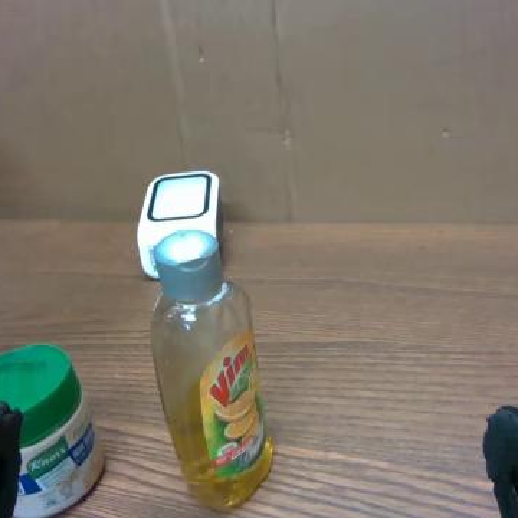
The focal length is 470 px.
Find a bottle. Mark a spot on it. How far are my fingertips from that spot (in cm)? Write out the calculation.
Where the fingertips would meet: at (262, 428), depth ≈ 9.5 cm
Bottle: at (207, 376), depth ≈ 22.8 cm
Ahead = object depth - fingertip depth = 22.8 - 9.5 = 13.3 cm
Right of the fingertips ≈ -2.7 cm
Down from the fingertips ≈ 2.3 cm
Distance = √(ahead² + right² + down²) = √(13.3² + (-2.7)² + 2.3²) = 13.8 cm
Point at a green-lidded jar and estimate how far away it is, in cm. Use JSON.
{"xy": [26, 379], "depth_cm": 25.7}
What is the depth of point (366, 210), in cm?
61.3
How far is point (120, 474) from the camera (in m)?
0.303
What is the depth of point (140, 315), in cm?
47.2
